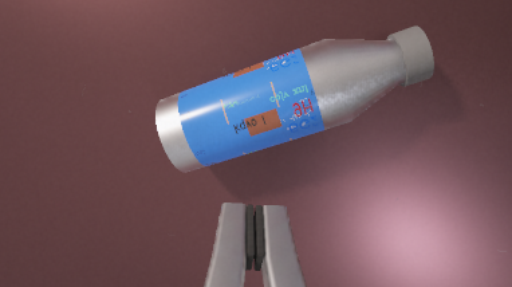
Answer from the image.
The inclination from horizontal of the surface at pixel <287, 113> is 14°.
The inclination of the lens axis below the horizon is 76°.
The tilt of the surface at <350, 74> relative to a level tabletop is 23°.
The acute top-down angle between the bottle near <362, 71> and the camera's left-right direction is 19°.
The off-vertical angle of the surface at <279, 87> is 70°.
